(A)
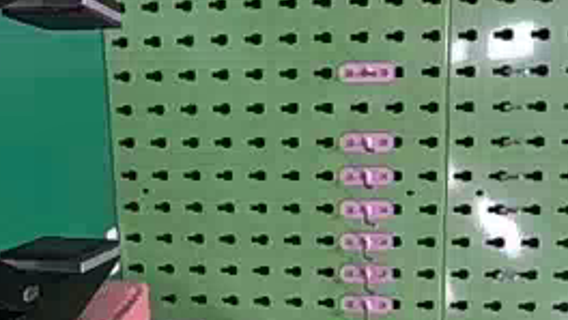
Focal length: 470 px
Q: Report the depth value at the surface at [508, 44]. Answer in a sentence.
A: It's about 24 in away.
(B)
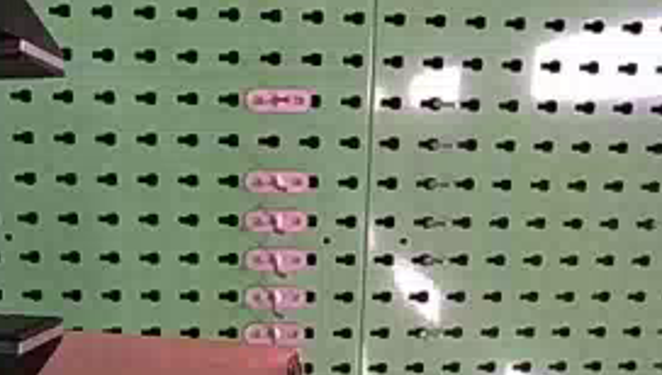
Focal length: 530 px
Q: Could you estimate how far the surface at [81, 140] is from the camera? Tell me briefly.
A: Estimated at 24 in.
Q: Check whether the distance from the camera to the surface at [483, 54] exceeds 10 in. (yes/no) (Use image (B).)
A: Yes
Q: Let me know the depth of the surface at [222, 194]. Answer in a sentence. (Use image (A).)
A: That's 28 in.
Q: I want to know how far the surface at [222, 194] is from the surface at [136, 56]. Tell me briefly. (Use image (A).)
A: Best guess: 10 in.
